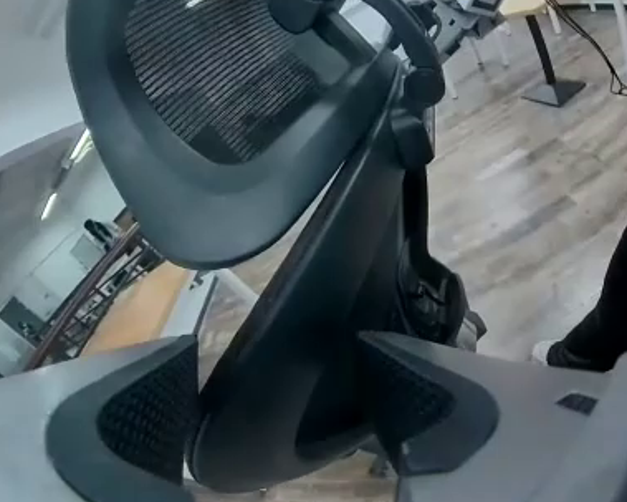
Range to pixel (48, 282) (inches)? ~155.9 inches
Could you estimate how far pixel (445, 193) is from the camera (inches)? ~63.6 inches
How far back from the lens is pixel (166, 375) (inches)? ~2.4 inches
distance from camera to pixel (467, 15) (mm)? ~206 millimeters
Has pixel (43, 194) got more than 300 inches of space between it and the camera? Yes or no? no
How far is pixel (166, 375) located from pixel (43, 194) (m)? ~6.842 meters
